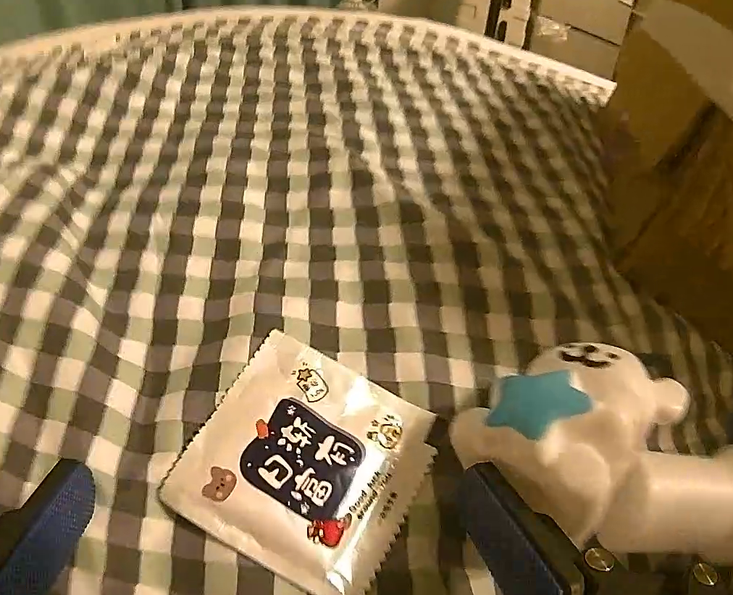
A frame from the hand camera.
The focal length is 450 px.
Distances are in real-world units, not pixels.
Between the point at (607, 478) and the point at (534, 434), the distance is 2 centimeters.
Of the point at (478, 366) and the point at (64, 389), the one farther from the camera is the point at (478, 366).
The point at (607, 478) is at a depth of 9 centimeters.
